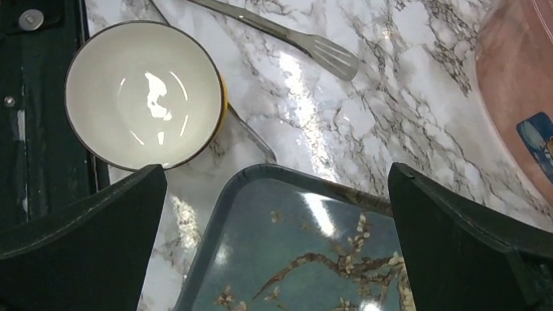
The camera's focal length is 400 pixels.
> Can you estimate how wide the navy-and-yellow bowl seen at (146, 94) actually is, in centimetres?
Just about 11.2 centimetres.
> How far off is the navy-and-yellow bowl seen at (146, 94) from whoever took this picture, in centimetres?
The depth is 30.5 centimetres.
